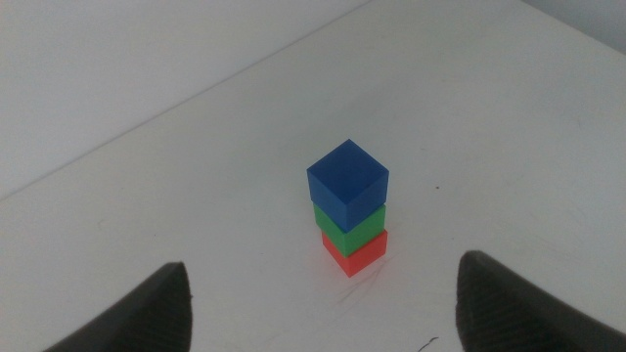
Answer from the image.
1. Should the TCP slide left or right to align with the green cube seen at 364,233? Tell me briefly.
Right for the green cube seen at 364,233.
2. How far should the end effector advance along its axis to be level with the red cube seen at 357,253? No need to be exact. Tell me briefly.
Still 11 inches.
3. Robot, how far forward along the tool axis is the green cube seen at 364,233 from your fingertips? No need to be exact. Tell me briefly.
Approximately 11 inches.
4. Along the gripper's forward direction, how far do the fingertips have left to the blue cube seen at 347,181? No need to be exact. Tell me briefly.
9 inches.
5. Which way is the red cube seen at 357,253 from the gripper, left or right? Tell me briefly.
The red cube seen at 357,253? right.
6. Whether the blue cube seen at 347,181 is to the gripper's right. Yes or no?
Yes
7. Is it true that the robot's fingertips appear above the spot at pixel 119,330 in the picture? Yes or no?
Yes.
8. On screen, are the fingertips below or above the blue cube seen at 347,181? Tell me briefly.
The fingertips appear below the blue cube seen at 347,181 in the shot.
